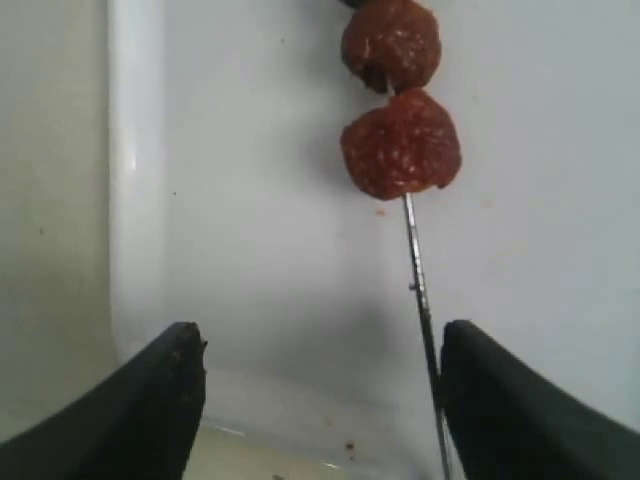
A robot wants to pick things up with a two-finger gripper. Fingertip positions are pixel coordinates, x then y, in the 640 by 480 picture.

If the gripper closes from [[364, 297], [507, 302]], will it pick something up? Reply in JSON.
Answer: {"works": true}

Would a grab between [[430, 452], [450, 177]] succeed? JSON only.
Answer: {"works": false, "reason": "blocked"}

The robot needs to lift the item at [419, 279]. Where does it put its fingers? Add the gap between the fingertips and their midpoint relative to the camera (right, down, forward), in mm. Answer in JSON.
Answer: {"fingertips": [[386, 315], [483, 315]], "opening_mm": 27, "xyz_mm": [31, 26, 135]}

